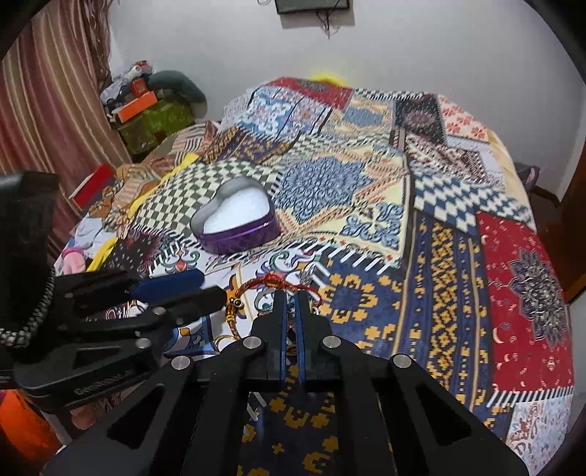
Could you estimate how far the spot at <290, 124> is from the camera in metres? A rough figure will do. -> 0.47 m
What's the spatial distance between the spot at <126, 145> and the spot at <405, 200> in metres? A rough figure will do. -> 1.91 m
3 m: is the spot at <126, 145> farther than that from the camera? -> no
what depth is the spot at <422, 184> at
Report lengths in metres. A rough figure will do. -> 0.21 m
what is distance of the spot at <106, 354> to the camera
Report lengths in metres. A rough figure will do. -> 0.07 m
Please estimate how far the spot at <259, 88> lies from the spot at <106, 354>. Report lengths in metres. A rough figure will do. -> 0.67 m
